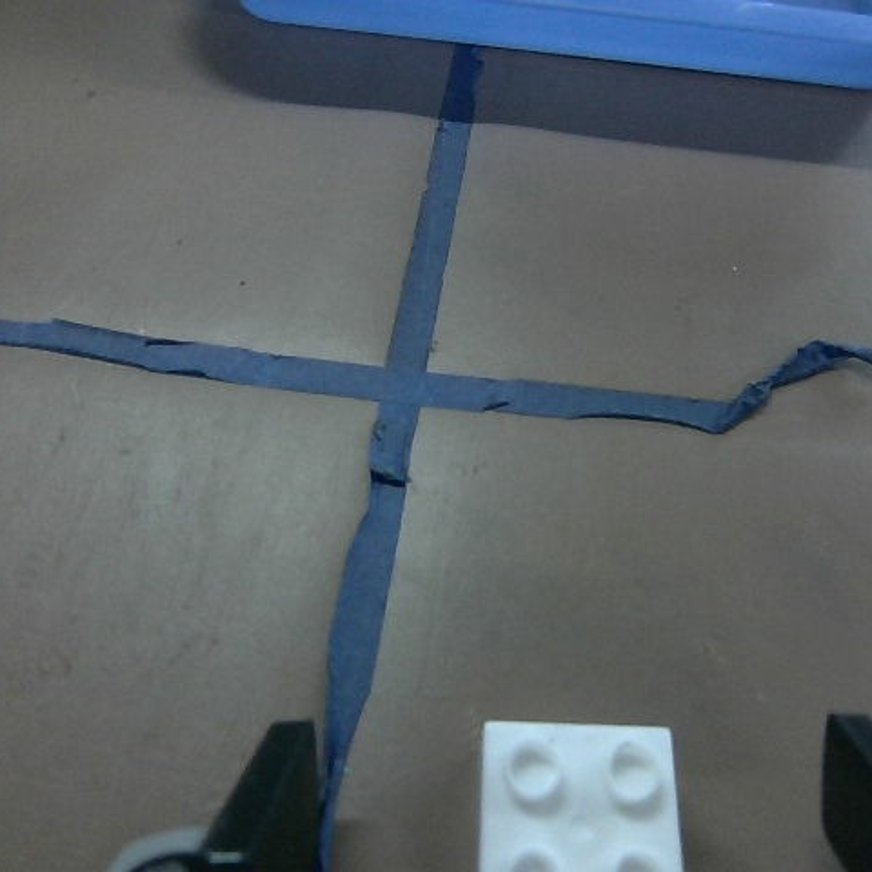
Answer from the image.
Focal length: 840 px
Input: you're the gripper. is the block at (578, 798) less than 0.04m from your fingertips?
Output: yep
